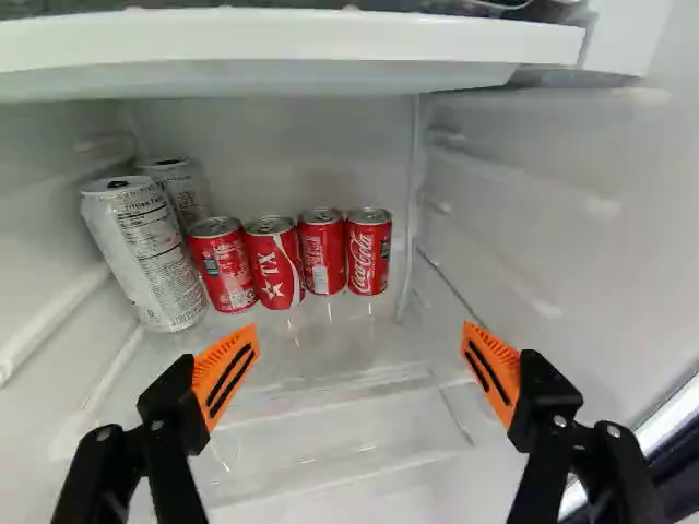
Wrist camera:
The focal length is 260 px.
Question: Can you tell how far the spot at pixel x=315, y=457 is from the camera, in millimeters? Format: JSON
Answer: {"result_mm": 349}

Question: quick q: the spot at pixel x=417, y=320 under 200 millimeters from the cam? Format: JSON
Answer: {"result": false}

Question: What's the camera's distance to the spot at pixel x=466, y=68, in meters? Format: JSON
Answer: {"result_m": 0.125}

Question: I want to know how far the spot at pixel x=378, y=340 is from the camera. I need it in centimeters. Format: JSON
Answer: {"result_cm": 50.1}

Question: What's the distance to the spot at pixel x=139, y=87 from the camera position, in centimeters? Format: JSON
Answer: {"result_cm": 13.1}

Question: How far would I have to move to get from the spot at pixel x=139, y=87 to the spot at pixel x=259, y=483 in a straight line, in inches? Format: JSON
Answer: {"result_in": 16.1}

